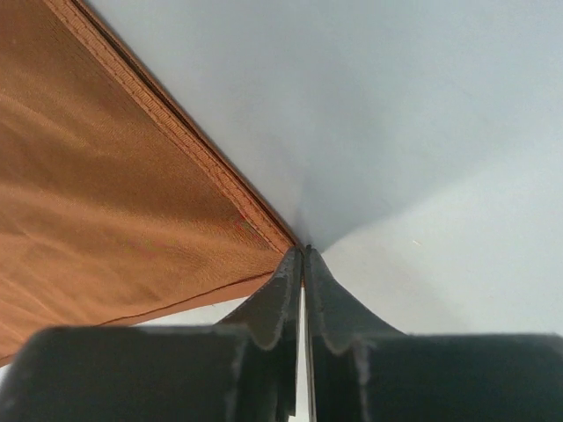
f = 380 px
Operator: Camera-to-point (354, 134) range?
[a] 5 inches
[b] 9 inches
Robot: [a]
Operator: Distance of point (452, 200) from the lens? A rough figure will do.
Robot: 5 inches
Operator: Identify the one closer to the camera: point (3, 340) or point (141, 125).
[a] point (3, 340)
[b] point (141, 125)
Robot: [b]
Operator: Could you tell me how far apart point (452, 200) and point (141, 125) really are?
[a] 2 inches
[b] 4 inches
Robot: [b]
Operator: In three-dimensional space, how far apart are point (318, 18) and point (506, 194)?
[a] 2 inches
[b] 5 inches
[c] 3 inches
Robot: [c]
